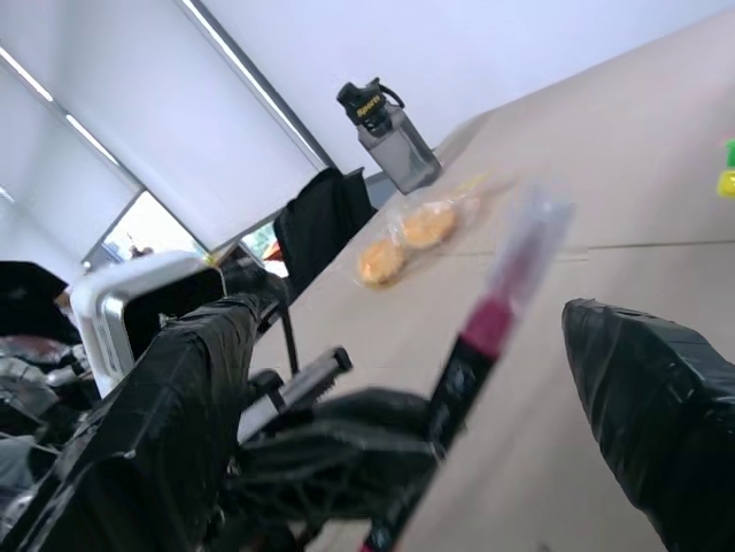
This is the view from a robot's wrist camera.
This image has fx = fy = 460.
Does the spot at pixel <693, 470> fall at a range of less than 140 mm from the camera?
Yes
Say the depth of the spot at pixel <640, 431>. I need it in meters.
0.070 m
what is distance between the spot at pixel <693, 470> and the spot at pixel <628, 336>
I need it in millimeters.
22 mm
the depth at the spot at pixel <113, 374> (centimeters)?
15.5 cm
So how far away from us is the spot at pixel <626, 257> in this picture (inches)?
11.6 in
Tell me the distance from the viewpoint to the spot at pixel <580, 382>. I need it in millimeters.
91 mm
